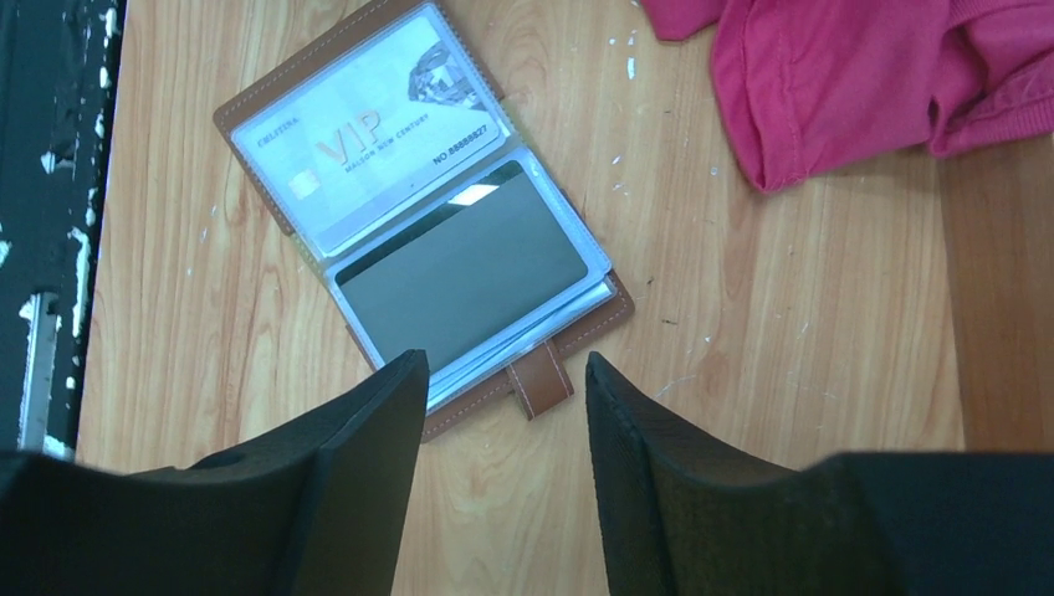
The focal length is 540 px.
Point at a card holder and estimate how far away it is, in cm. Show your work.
Pixel: (353, 193)
Edge pixels: (314, 43), (552, 405)
Size in the image = sqrt((552 - 314)^2 + (405 - 43)^2) = 433 px
Physical size ≈ 17.0 cm
Distance from the camera = focal length * physical size / size in the image = 540 * 17.0 / 433 = 21.2 cm
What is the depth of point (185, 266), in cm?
22.2
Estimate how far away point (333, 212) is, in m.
0.208
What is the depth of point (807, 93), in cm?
21.0
